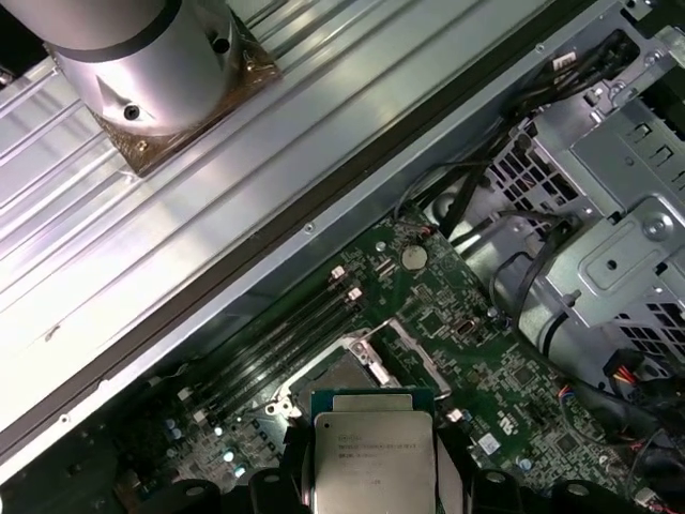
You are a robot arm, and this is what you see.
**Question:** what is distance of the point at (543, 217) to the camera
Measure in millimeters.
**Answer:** 310 millimeters

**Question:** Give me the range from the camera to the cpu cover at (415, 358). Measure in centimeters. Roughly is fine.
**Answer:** 33 centimeters

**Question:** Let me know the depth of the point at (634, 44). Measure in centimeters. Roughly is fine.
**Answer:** 22 centimeters

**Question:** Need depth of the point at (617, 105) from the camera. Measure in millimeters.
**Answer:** 233 millimeters

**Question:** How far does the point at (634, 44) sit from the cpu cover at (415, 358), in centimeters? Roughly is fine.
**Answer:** 24 centimeters

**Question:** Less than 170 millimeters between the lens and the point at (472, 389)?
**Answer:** nope

